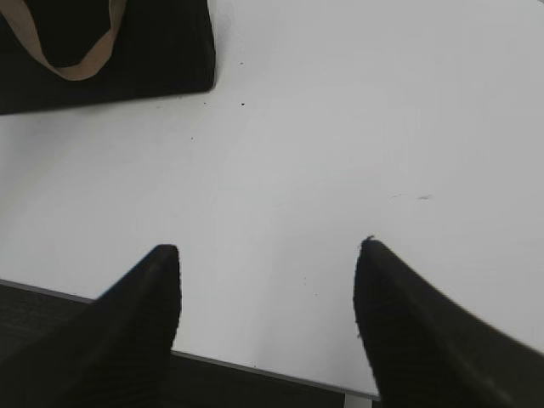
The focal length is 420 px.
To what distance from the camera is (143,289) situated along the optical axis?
90 mm

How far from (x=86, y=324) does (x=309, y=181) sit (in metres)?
0.338

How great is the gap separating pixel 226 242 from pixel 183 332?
0.083 metres

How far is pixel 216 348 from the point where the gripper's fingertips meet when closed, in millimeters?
227

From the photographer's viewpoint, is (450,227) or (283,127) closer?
(450,227)

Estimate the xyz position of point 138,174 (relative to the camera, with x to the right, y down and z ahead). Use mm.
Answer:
(-134, -14, 414)

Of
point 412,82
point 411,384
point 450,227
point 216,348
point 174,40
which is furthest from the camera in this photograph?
point 412,82

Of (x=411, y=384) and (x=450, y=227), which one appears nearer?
(x=411, y=384)

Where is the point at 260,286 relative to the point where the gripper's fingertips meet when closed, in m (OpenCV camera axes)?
(-0.010, 0.057, 0.227)

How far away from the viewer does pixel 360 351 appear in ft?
1.047

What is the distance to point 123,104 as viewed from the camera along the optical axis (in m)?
0.466

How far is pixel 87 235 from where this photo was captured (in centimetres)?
37.8

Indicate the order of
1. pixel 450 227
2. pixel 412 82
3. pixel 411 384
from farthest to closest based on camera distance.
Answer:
pixel 412 82 > pixel 450 227 > pixel 411 384

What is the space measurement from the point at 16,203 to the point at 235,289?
227mm

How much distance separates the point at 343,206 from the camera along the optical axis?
1.280 ft

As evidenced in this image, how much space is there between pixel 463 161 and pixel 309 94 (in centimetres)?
17.7

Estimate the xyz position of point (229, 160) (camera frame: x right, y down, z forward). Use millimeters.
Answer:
(-45, -29, 423)

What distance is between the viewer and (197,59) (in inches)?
17.38

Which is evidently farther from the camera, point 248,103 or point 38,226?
point 248,103

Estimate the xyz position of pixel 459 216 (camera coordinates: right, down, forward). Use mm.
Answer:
(170, 25, 384)

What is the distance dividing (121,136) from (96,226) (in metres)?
0.107

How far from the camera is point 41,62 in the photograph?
0.410m

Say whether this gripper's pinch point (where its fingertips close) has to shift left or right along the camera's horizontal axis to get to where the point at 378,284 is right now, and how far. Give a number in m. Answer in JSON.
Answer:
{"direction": "right", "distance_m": 0.026}

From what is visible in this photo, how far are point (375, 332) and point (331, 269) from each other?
255mm

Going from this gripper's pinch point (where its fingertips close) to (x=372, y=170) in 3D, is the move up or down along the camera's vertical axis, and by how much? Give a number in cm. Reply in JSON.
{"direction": "up", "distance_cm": 4.3}

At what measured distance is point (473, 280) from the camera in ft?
1.147

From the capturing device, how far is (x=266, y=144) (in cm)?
43.4
